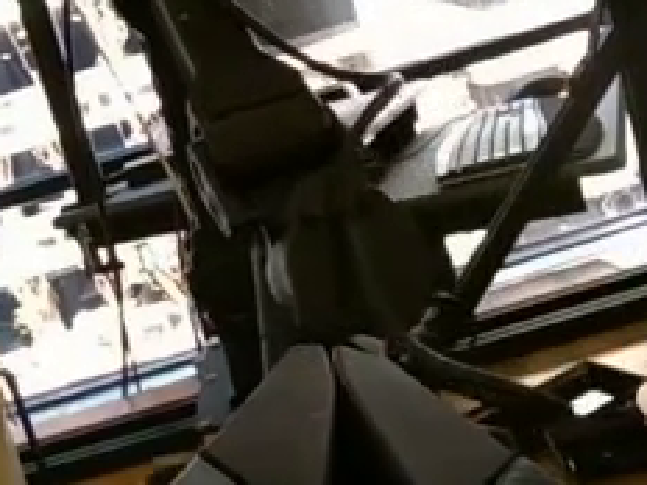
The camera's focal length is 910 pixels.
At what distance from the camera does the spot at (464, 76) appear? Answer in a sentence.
The depth is 135.1 inches.
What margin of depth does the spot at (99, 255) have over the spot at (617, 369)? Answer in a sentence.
The spot at (99, 255) is farther by 27.3 inches.
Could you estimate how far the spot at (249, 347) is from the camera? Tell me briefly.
29.1 inches or so.
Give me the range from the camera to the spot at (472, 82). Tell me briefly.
Maybe 135.2 inches.
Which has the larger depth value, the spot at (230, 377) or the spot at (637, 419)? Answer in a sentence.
The spot at (230, 377) is more distant.
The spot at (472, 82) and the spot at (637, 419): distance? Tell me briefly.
Roughly 116.1 inches.
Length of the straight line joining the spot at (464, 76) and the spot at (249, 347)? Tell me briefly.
About 111.9 inches.
